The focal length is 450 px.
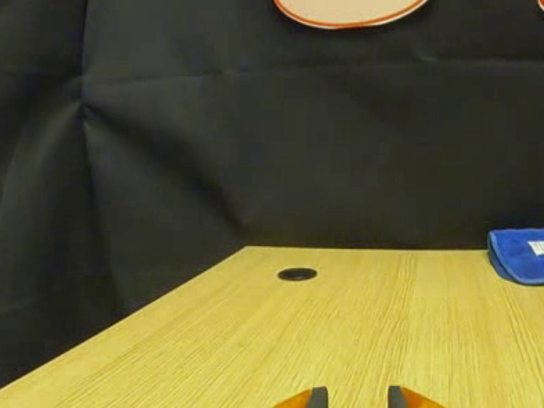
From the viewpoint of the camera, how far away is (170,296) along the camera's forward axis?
0.57 m

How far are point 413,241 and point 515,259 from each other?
7.07 inches

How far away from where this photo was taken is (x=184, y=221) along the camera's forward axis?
0.77 metres

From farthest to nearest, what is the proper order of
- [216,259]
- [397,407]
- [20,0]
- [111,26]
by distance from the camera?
1. [216,259]
2. [111,26]
3. [20,0]
4. [397,407]

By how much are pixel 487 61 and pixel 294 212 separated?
16.23 inches

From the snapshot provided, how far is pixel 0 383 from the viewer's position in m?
0.50

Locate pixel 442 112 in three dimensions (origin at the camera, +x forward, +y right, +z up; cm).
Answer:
(60.9, 24.9, 15.6)

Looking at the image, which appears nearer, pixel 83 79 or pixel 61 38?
pixel 61 38

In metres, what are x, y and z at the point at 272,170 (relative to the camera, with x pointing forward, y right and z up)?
(0.721, -0.001, 0.061)

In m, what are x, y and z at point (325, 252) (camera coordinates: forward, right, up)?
(0.734, 0.089, -0.092)

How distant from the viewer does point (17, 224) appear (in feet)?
1.88

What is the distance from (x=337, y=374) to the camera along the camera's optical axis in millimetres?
347

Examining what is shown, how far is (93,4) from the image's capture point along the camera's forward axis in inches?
25.89

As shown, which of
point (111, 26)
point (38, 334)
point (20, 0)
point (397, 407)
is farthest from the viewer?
point (111, 26)

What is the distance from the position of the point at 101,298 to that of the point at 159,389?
18.89 inches

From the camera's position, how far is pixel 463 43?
0.56 m

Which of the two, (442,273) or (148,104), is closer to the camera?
(442,273)

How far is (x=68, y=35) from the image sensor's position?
2.058 feet

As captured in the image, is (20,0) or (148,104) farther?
(148,104)

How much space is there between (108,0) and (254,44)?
282mm

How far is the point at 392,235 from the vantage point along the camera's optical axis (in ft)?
2.30

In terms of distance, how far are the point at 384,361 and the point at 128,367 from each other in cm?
23.2

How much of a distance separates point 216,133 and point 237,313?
353mm
